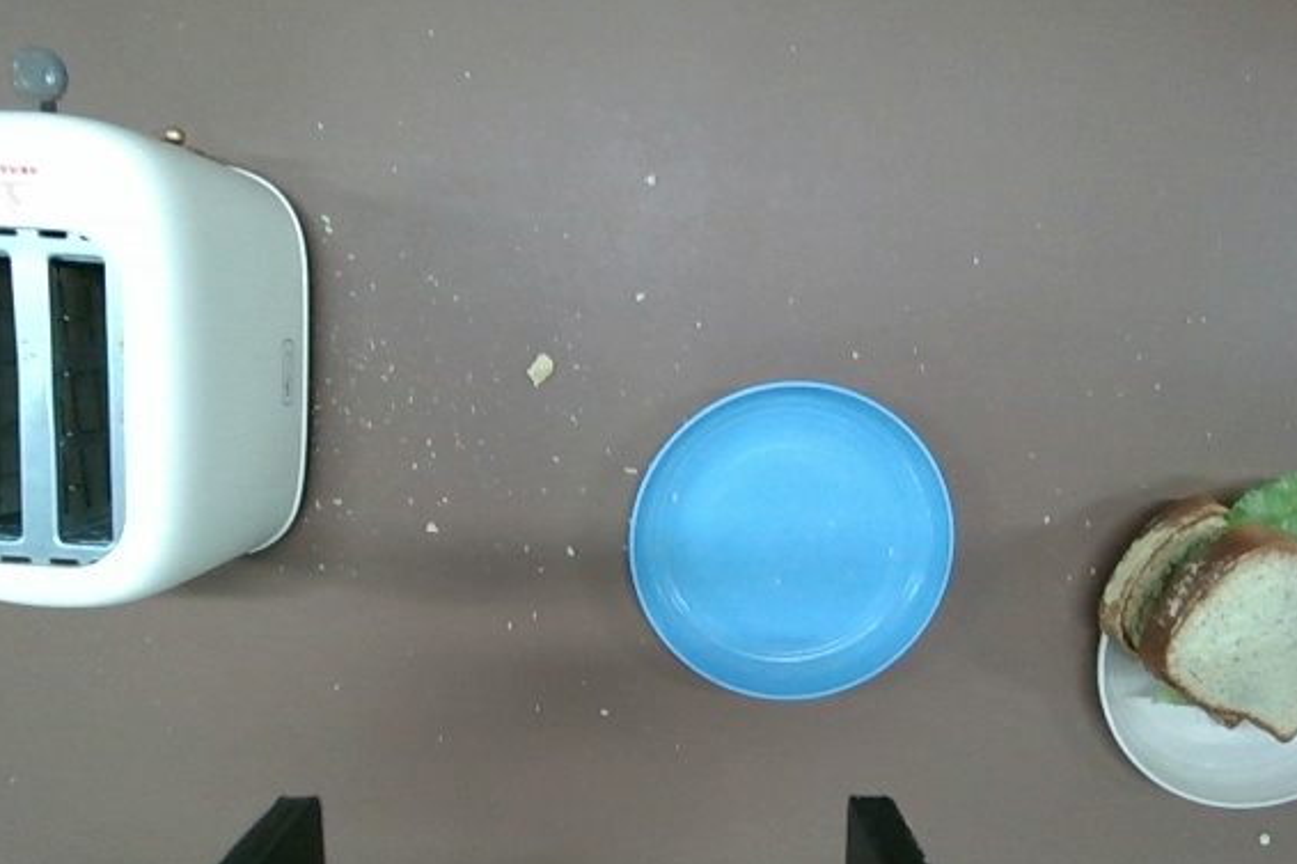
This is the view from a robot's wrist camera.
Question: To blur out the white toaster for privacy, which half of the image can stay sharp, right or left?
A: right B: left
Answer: A

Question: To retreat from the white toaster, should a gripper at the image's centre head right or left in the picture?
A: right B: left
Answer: A

